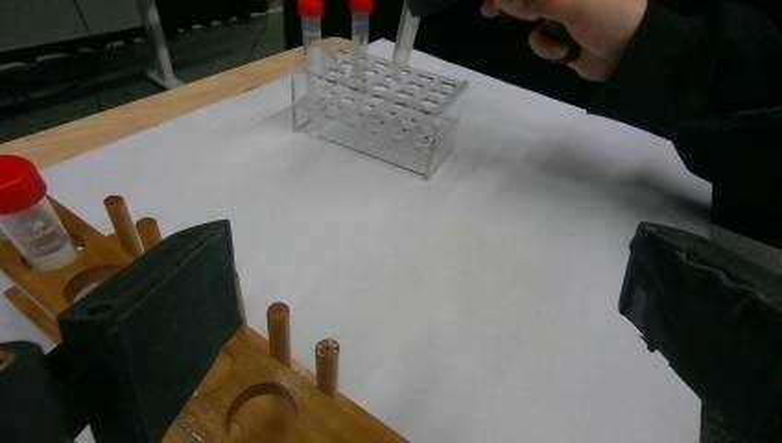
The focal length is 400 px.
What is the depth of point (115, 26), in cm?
147.6
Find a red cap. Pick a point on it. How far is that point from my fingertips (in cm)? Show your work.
Where the fingertips would meet: at (425, 248), depth ≈ 11.4 cm
Red cap: at (23, 187), depth ≈ 13.6 cm
Ahead = object depth - fingertip depth = 13.6 - 11.4 = 2.2 cm
Right of the fingertips ≈ -13.5 cm
Down from the fingertips ≈ -1.9 cm
Distance = √(ahead² + right² + down²) = √(2.2² + (-13.5)² + (-1.9)²) = 13.8 cm
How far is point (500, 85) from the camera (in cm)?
57.6
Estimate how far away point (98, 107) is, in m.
1.515
